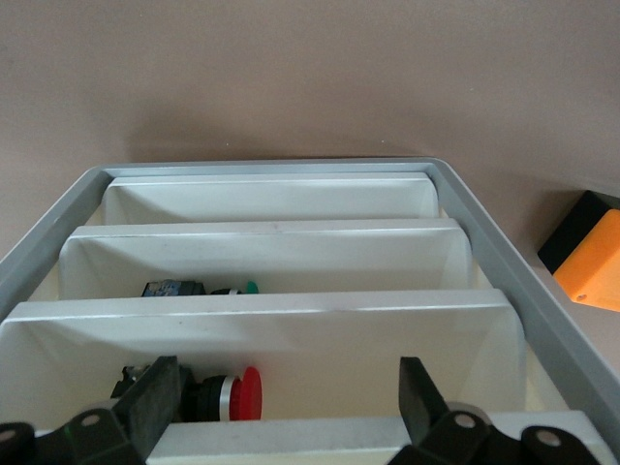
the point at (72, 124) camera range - 292mm
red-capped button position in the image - (243, 392)
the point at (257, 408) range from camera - 213mm
